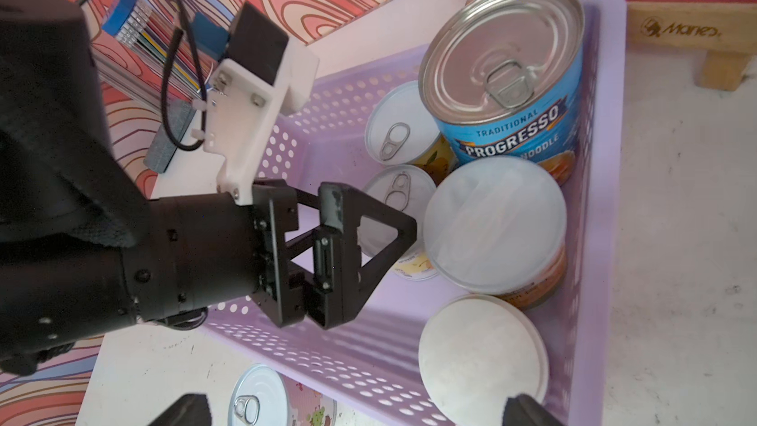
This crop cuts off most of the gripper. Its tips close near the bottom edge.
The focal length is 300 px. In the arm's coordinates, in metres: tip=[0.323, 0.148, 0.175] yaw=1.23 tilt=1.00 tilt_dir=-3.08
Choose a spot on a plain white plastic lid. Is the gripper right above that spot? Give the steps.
Plain white plastic lid: pixel (476, 359)
Spot straight below the gripper: (450, 401)
Offset right in the picture: about 0.016 m
Offset up in the picture: about 0.020 m
Picture right, in the arm's axes = (cos(yaw), sin(yaw)) = (cos(1.23), sin(1.23)) = (0.334, 0.942)
Picture up, in the arm's axes = (-sin(yaw), cos(yaw)) = (-0.942, 0.334)
Move = offset right * picture right + offset up * picture up = 0.016 * (0.334, 0.942) + 0.020 * (-0.942, 0.334) = (-0.013, 0.022) m
Target = tip + move = (0.323, 0.148) + (-0.013, 0.022) = (0.310, 0.170) m
Distance to move = sqrt((-0.013)^2 + 0.022^2) = 0.026 m
Lined up (within 0.02 m)? 0.026 >= 0.02, so no
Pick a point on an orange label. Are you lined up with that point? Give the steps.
Orange label: pixel (539, 285)
Spot straight below the gripper: (450, 401)
Offset right in the picture: about 0.054 m
Offset up in the picture: about 0.056 m
Picture right, in the arm's axes = (cos(yaw), sin(yaw)) = (cos(1.23), sin(1.23)) = (0.334, 0.942)
Picture up, in the arm's axes = (-sin(yaw), cos(yaw)) = (-0.942, 0.334)
Move = offset right * picture right + offset up * picture up = 0.054 * (0.334, 0.942) + 0.056 * (-0.942, 0.334) = (-0.035, 0.070) m
Target = tip + move = (0.323, 0.148) + (-0.035, 0.070) = (0.288, 0.218) m
Distance to move = sqrt((-0.035)^2 + 0.070^2) = 0.078 m
Lined up (within 0.02 m)? 0.078 >= 0.02, so no
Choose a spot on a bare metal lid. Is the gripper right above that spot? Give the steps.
Bare metal lid: pixel (474, 57)
Spot straight below the gripper: (450, 401)
Offset right in the picture: about 0.047 m
Offset up in the picture: about 0.176 m
Picture right, in the arm's axes = (cos(yaw), sin(yaw)) = (cos(1.23), sin(1.23)) = (0.334, 0.942)
Picture up, in the arm's axes = (-sin(yaw), cos(yaw)) = (-0.942, 0.334)
Move = offset right * picture right + offset up * picture up = 0.047 * (0.334, 0.942) + 0.176 * (-0.942, 0.334) = (-0.150, 0.103) m
Target = tip + move = (0.323, 0.148) + (-0.150, 0.103) = (0.173, 0.251) m
Distance to move = sqrt((-0.150)^2 + 0.103^2) = 0.182 m
Lined up (within 0.02 m)? 0.182 >= 0.02, so no
